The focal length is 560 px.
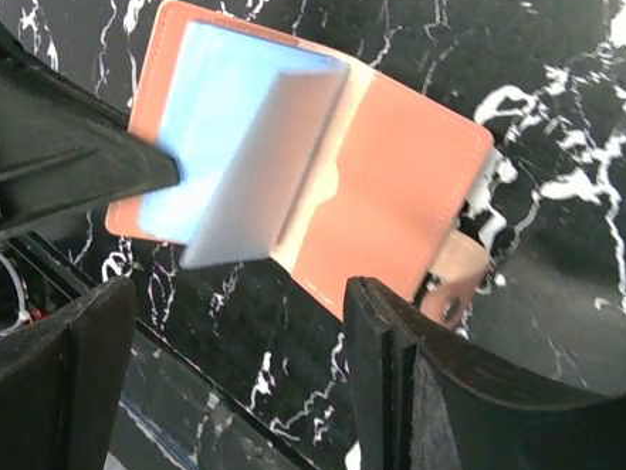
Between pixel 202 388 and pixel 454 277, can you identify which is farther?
pixel 202 388

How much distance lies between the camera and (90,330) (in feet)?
0.363

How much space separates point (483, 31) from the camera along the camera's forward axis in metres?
0.210

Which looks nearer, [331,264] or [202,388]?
[331,264]

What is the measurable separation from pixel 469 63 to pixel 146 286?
23.7cm

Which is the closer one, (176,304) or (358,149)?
(358,149)

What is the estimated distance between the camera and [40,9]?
36.0cm

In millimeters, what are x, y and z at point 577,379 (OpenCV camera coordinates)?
(99, 55, 219)

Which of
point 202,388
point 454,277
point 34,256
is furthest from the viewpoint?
point 34,256

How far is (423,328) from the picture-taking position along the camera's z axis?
0.355 feet

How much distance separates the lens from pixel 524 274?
0.221 m

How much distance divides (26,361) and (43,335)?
0.012 meters

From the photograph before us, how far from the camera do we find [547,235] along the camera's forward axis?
21.3 cm

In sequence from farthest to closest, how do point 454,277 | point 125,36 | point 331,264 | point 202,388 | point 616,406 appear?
1. point 202,388
2. point 125,36
3. point 331,264
4. point 454,277
5. point 616,406

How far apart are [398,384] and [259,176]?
15.1 centimetres

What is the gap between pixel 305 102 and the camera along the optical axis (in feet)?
0.759

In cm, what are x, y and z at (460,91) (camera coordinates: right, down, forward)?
(5.7, -5.6, 22.0)

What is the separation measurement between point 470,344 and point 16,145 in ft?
0.599

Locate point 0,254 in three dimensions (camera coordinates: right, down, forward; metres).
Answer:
(-0.247, 0.016, 0.423)

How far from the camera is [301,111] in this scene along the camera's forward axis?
23.2 cm

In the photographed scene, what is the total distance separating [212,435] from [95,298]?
0.254 metres

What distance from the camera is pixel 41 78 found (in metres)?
0.210

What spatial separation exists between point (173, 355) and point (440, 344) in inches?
11.38
